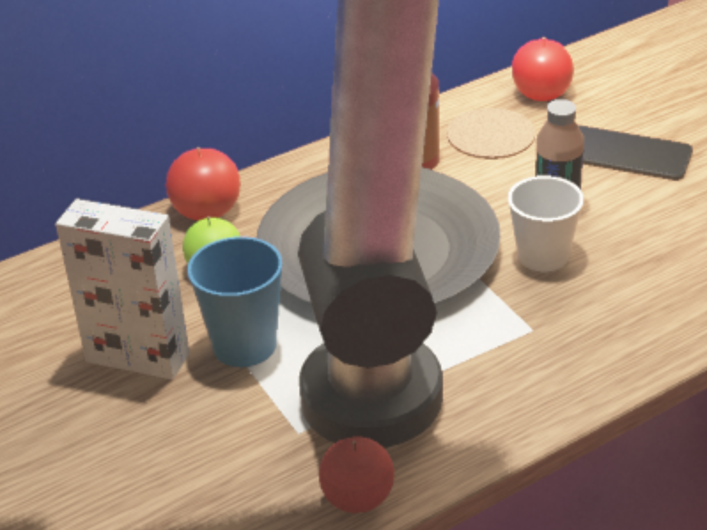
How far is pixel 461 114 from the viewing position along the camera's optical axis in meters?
1.715

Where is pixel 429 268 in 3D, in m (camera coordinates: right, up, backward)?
(0.079, -0.004, -1.487)

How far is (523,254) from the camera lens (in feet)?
4.843

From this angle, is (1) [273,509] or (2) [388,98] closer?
(2) [388,98]

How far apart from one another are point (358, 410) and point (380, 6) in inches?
15.60

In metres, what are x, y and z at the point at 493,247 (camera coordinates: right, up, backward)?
(0.145, 0.018, -1.480)

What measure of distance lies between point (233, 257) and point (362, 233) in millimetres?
250

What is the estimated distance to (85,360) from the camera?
4.607ft

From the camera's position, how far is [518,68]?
1708 mm

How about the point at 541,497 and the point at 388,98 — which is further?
the point at 541,497

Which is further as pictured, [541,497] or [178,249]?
[541,497]

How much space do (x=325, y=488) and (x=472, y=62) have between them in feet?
3.170

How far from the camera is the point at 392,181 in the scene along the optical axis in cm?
114.7

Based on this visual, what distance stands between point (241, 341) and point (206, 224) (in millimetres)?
169

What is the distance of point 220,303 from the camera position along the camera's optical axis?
1.326 m

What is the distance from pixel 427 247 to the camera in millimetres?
1515

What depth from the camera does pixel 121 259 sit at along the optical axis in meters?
1.302
